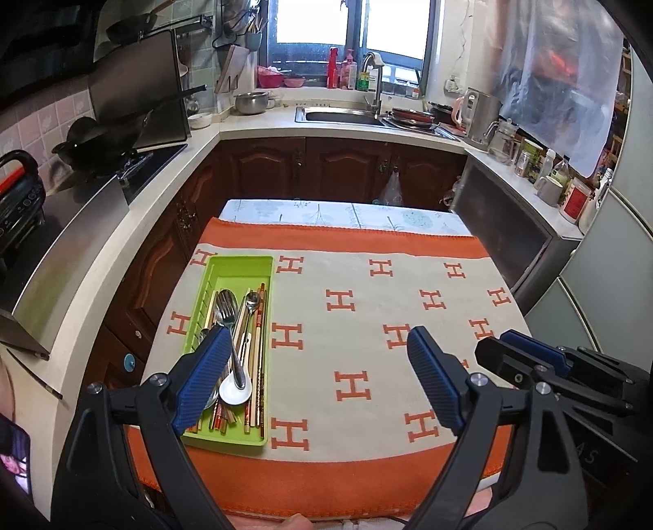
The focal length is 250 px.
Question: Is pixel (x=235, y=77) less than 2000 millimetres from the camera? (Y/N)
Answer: Y

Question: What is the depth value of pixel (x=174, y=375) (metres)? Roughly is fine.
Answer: approx. 0.07 metres

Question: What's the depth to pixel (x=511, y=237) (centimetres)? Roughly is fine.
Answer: approx. 72 centimetres

